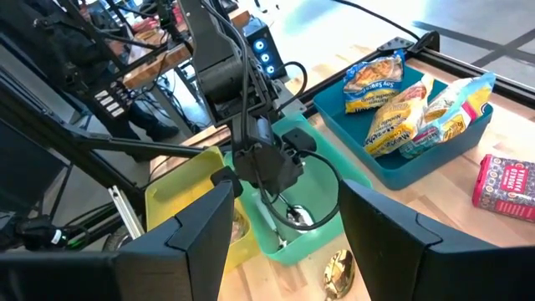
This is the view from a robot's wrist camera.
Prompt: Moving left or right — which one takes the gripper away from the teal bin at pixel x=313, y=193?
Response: left

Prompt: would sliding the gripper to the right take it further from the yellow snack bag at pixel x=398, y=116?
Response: No.

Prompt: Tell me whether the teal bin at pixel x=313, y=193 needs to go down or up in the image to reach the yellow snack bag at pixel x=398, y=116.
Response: up

